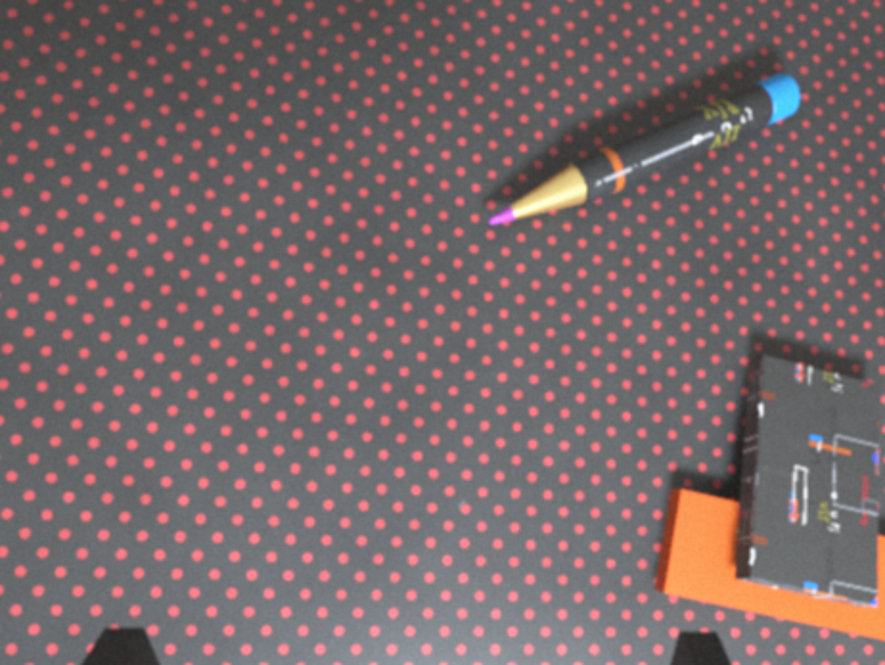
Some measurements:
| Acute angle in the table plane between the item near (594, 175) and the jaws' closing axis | 27 deg |
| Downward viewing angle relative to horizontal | 76 deg |
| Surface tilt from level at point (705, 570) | 0 deg |
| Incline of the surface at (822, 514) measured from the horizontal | 9 deg |
